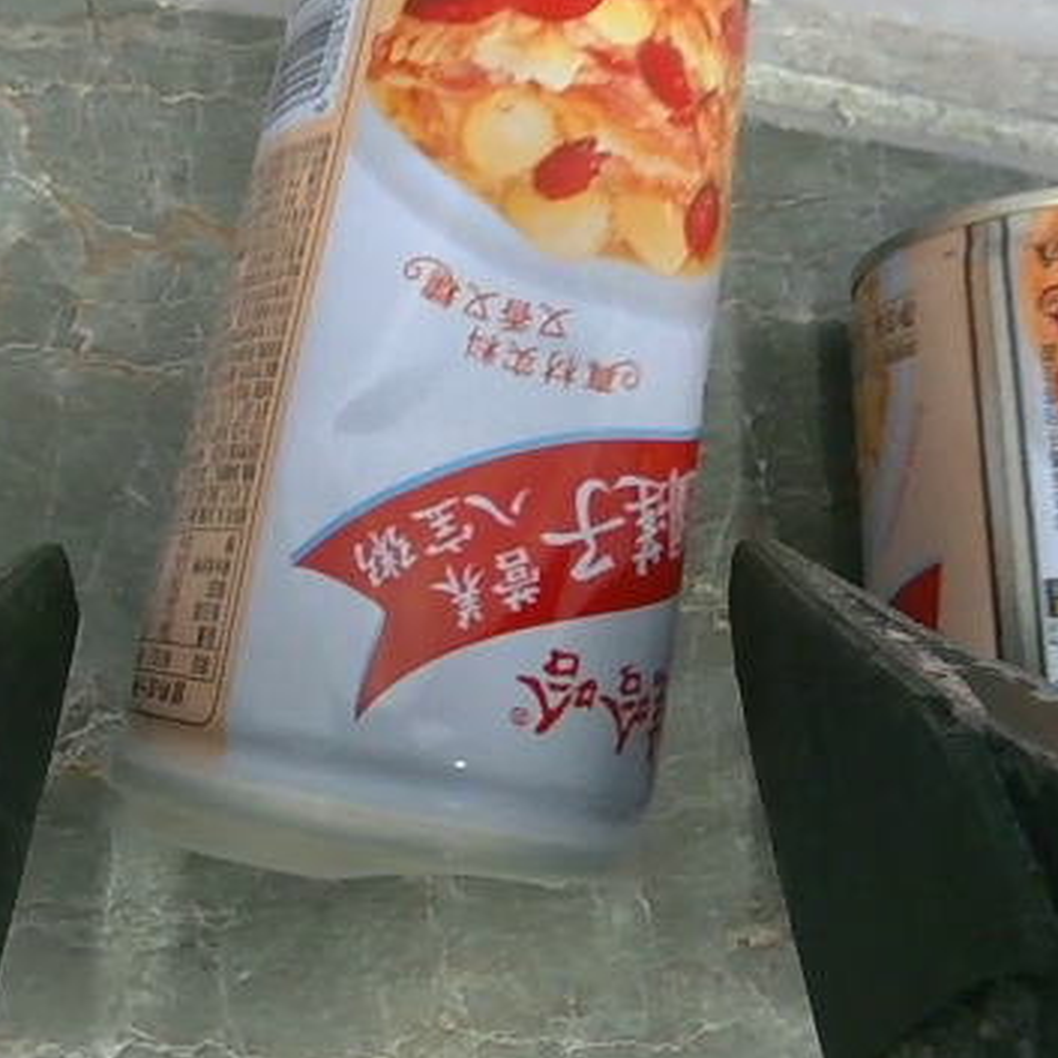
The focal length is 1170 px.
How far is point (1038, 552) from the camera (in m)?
0.149
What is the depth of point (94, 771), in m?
0.167
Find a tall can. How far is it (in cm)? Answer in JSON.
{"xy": [406, 657], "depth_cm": 11.6}
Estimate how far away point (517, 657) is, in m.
0.118
